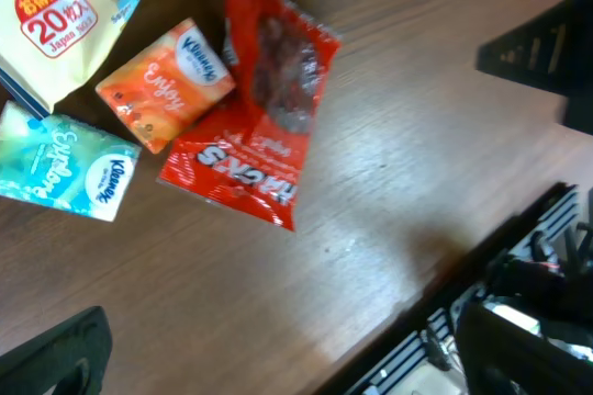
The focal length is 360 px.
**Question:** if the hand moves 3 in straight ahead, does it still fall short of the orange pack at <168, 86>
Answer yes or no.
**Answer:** yes

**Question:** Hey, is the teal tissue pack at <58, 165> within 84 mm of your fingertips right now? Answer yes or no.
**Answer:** no

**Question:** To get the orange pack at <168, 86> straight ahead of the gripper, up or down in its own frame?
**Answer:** up

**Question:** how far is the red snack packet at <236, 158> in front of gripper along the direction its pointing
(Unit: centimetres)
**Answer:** 15.8

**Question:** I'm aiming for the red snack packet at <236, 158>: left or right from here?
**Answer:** left

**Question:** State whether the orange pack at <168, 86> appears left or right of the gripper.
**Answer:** left

